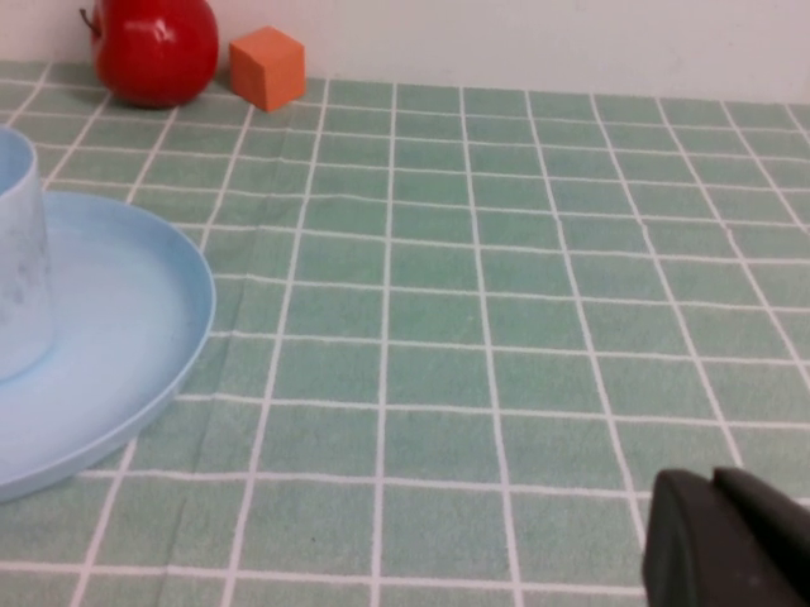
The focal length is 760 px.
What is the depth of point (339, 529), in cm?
28.0
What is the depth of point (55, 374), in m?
0.327
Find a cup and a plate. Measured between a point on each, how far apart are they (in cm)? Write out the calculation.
Cup: at (27, 300), depth ≈ 30.5 cm
Plate: at (133, 283), depth ≈ 37.6 cm
Offset across the image ≈ 2.0 cm
Depth offset = 37.6 − 30.5 = 7.1 cm
Distance = √(offset across the image² + depth offset²) = √(2.0² + 7.1²) = 7.4 cm
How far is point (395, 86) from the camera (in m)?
0.586
